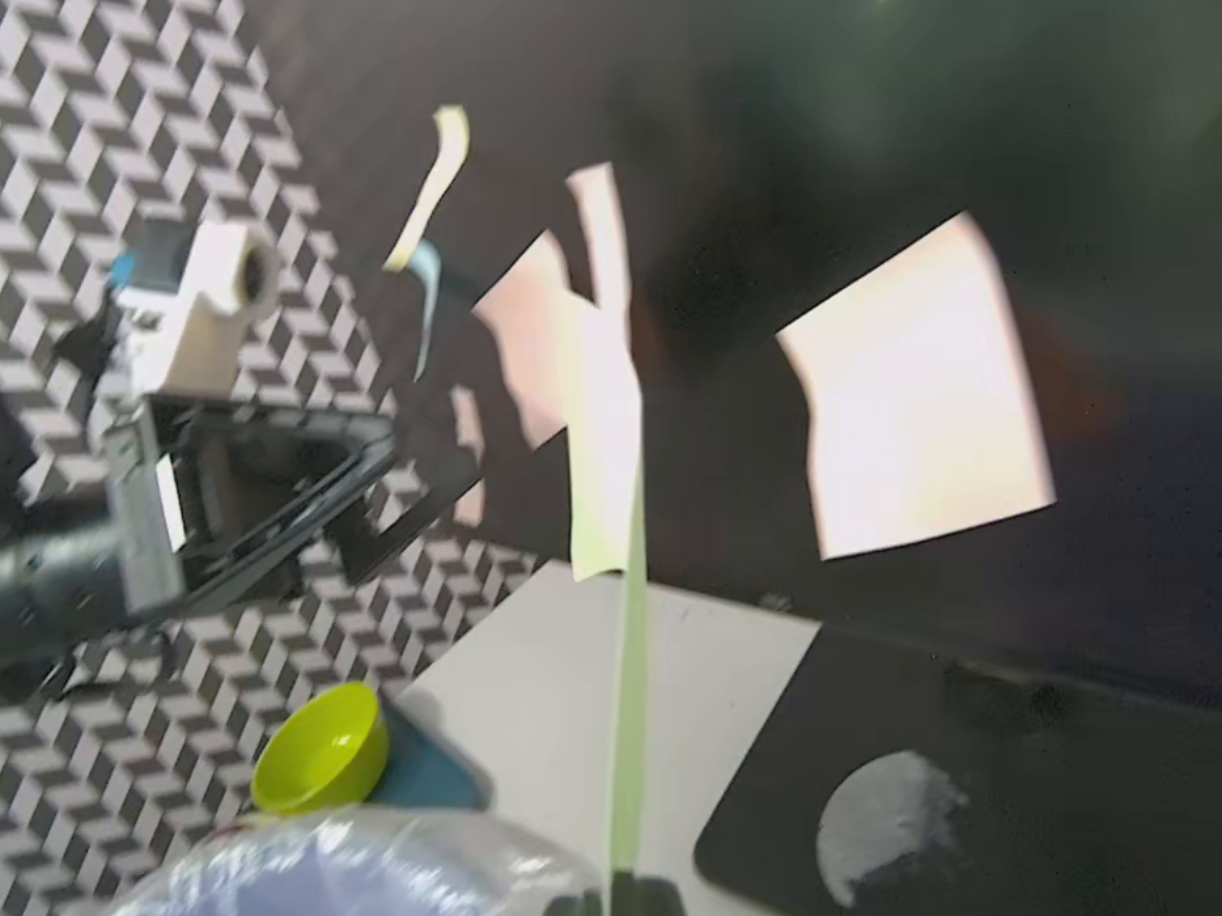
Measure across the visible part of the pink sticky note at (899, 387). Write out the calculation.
True span ≈ 6.8 cm
Endpoints: (810, 410), (1021, 358)
Apparent span = sqrt((1021 - 810)^2 + (410 - 358)^2) = 217 px
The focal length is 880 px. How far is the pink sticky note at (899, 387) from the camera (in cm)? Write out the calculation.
Depth = focal length * true span / apparent span = 880 * 6.8 / 217 = 27.6 cm
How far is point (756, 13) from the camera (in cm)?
24.8
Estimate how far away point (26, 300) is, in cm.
61.3
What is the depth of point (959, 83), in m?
0.214
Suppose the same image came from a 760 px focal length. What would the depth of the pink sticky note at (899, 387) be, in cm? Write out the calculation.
Depth = focal length * true span / apparent span = 760 * 6.8 / 217 = 23.8 cm
